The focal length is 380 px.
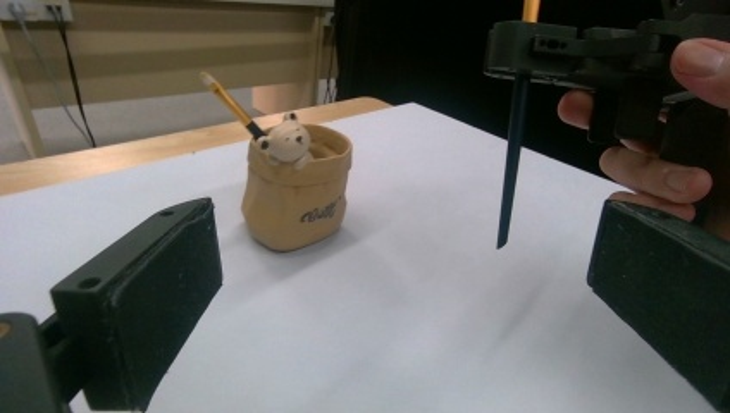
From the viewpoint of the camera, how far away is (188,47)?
1480mm

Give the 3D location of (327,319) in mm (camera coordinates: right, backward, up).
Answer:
(-24, -245, -74)

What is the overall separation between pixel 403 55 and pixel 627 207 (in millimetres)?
1445

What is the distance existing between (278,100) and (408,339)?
7.161 ft

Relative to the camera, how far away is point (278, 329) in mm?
232

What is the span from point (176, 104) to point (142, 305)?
8.573 feet

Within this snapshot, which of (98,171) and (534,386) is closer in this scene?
(534,386)

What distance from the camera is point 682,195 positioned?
7.35 inches

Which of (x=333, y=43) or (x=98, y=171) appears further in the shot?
(x=333, y=43)

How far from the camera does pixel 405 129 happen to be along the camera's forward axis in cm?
54.7

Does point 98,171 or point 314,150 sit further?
point 98,171

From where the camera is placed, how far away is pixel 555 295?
29.5cm

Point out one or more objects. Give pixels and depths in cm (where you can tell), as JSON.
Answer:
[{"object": "hanging brush handle", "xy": [513, 162]}, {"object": "cup", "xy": [296, 202], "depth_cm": 26.8}]

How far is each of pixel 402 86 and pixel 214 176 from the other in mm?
1209

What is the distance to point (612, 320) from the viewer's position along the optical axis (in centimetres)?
27.8

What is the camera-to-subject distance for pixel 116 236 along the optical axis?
10.98 inches

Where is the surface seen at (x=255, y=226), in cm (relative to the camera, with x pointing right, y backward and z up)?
(-8.3, -28.3, -1.5)

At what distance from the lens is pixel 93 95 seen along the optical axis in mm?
1327
